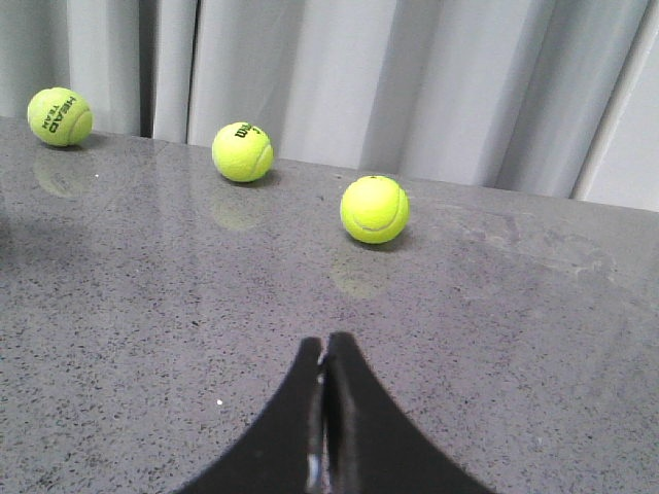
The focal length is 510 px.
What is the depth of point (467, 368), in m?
0.359
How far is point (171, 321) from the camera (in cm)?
35.6
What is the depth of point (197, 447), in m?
0.272
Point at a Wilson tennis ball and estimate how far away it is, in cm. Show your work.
Pixel: (60, 118)
Edge pixels: (59, 87), (59, 146)
Size in the image = 146 − 87 = 59 px
True size ≈ 6.5 cm
Distance = focal length × true size ÷ size in the image = 510 × 6.5 ÷ 59 = 56.2 cm
